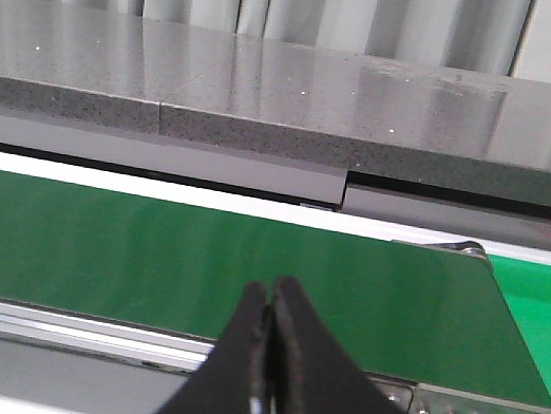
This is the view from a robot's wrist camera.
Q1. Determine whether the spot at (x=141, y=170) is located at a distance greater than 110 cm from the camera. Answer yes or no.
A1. No.

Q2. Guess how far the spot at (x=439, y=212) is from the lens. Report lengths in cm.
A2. Around 60.6 cm.

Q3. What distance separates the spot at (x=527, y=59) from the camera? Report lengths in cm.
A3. Around 107.8 cm.

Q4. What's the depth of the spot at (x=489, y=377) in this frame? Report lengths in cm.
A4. Around 29.5 cm.

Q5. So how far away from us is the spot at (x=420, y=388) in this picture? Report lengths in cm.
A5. Around 28.1 cm.

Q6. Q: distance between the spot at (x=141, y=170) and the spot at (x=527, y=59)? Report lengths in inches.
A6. Around 33.9 in.

